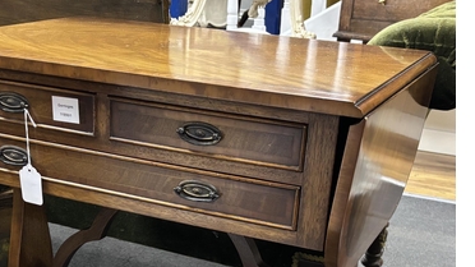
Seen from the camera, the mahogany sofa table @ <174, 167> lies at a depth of 1.49 metres.
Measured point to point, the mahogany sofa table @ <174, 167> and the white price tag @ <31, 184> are 0.23 metres apart.
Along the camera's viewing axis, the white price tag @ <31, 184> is 1.60 metres out.
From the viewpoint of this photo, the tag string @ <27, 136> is 1.57 metres away.
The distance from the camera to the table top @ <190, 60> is 1.54 metres.
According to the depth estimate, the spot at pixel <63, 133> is 1.55 metres from the camera.
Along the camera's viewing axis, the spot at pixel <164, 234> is 2.19 metres out.
